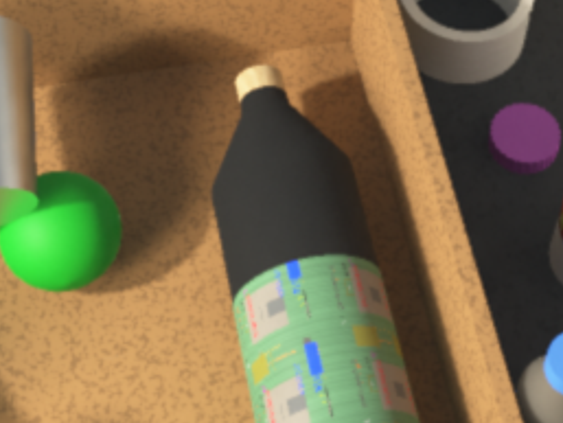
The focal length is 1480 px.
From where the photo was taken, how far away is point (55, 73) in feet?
3.24

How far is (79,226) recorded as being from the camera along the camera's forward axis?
870 millimetres

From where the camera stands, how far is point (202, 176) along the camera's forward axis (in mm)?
964

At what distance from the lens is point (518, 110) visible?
976mm

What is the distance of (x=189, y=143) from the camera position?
976 mm
